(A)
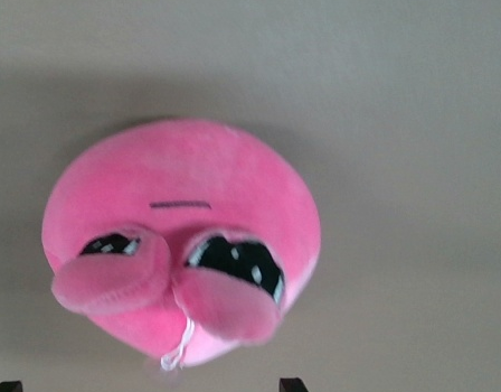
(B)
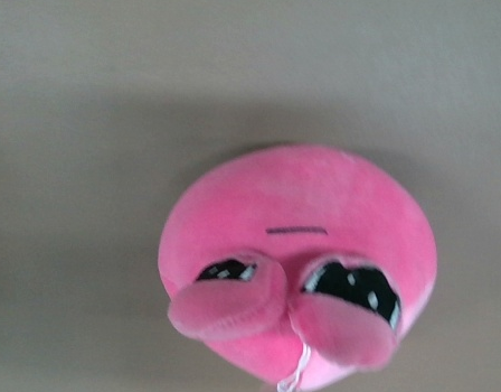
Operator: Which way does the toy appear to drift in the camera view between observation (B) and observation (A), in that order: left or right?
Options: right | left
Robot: left
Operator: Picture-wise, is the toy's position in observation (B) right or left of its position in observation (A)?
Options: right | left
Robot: right
